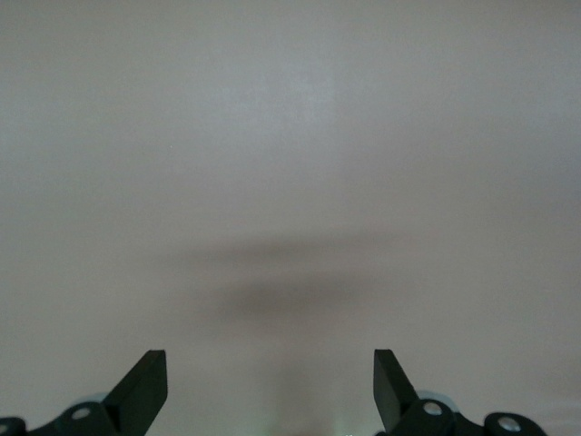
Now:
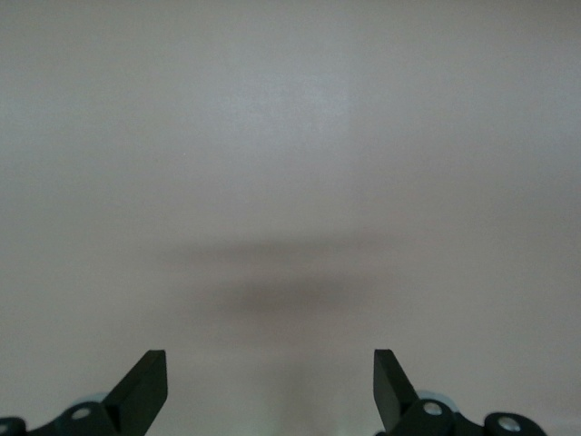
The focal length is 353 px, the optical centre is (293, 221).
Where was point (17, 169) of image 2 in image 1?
[4, 167]
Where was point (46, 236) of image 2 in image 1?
[36, 234]
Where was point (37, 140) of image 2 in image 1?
[23, 137]
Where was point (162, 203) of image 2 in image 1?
[151, 196]
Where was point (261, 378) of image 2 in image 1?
[257, 369]
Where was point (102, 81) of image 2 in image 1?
[85, 75]
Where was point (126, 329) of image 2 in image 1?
[120, 324]
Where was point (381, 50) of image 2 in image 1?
[365, 34]
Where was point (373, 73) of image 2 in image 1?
[358, 58]
